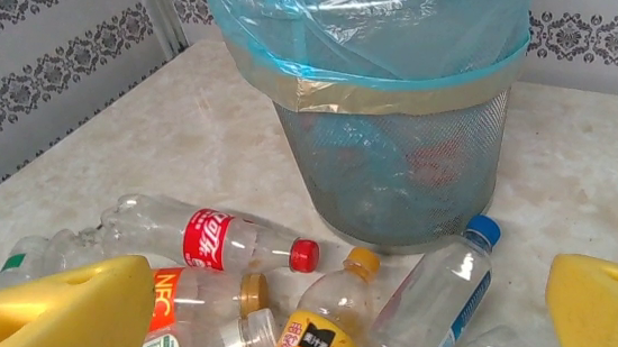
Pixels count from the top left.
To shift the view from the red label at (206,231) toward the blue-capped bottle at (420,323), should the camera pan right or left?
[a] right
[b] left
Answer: [a] right
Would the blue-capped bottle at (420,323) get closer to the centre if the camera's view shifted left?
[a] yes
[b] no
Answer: [b] no
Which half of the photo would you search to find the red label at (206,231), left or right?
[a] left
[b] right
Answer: [a] left
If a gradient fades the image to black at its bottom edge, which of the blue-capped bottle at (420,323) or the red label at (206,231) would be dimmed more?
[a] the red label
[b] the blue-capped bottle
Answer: [b] the blue-capped bottle
